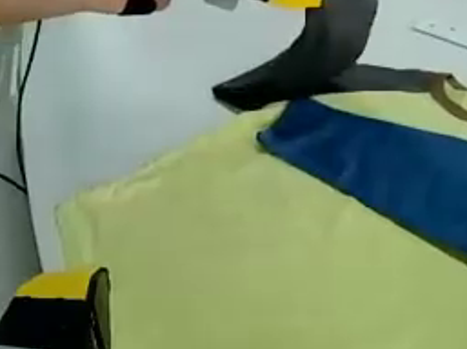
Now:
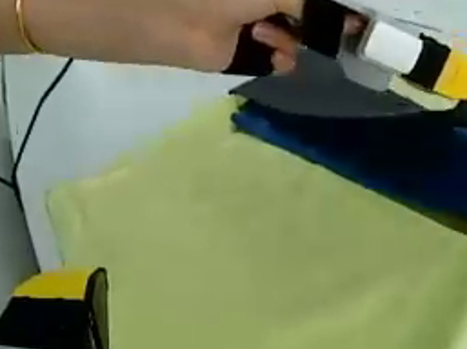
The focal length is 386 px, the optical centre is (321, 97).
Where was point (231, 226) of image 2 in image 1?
[252, 259]
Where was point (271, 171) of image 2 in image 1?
[297, 200]
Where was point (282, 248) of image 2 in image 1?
[307, 287]
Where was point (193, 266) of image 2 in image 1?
[210, 300]
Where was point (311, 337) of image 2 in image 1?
out of view
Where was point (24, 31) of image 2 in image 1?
moved
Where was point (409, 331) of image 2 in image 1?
out of view
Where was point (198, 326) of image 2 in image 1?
out of view
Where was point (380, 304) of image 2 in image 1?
out of view
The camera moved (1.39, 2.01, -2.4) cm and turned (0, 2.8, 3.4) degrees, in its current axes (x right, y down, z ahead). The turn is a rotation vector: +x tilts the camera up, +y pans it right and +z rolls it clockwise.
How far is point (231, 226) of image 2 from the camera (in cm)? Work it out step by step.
Match in image 1: (252, 259)
Lens distortion: too large to triangulate
Estimated depth: about 27.6 cm
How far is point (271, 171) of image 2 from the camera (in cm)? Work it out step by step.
Match in image 1: (297, 200)
Lens distortion: small
Corrected for the turn = (297, 200) rotated by (0, -2.8, -3.4) degrees = (284, 202)
Parallax in y = 202 - 171 = 31 px
Pixels from centre = 202 - 97 = 105 px
Depth = (focal length * move down - pixels from centre * move ahead) / parallax = (386 * 2.01 - 105 * (-2.4)) / 31 = (775.86 - (-252)) / 31 = 1027.86 / 31 = 33.2 cm
